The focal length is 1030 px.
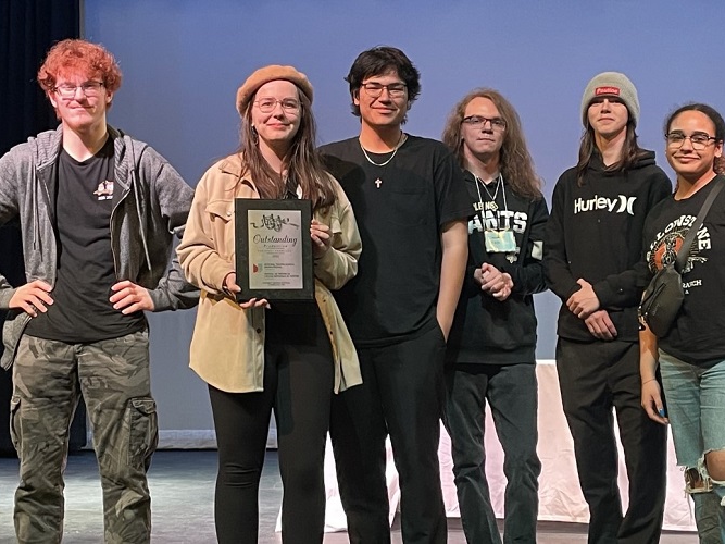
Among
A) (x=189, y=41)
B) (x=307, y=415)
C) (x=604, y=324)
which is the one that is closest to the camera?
(x=307, y=415)

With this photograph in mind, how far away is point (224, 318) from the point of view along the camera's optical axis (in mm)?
2439

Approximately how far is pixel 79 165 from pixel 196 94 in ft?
12.1

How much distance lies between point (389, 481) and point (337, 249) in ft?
5.67

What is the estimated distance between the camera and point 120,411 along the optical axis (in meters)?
2.65

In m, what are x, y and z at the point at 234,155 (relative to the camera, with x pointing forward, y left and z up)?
(2.57, 0.32, 0.29)

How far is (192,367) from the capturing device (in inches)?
95.6

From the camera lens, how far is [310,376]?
2437mm

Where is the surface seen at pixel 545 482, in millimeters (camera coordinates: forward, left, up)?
(4044, -719, -829)

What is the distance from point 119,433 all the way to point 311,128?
92cm

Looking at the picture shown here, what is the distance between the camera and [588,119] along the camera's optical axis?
3049mm

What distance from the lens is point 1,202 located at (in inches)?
110

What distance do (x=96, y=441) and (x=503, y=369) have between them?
1156mm

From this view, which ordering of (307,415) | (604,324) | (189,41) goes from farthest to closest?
1. (189,41)
2. (604,324)
3. (307,415)

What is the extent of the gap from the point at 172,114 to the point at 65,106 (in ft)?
12.2

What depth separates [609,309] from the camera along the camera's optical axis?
293 centimetres

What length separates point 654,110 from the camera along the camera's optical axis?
574 cm

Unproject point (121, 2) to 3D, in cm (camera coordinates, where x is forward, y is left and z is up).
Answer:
(637, 149, 166)

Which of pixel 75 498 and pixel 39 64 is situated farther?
pixel 39 64

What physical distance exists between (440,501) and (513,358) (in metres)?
0.49

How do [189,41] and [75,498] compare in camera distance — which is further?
[189,41]

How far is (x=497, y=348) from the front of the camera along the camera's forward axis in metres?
2.96
